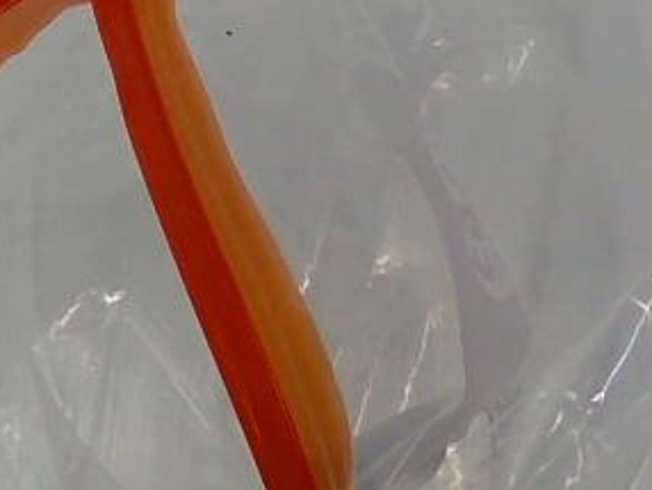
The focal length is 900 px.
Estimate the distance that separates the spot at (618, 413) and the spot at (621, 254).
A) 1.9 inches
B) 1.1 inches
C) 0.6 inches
A) 1.9 inches
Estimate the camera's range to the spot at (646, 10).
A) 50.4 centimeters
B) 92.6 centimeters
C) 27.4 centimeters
C) 27.4 centimeters
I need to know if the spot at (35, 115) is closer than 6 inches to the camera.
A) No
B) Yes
A) No
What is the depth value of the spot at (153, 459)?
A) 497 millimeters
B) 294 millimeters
B) 294 millimeters
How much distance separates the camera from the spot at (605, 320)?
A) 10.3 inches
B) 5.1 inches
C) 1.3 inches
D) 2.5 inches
A) 10.3 inches
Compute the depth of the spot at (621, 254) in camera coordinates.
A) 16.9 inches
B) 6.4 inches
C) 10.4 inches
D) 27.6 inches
C) 10.4 inches
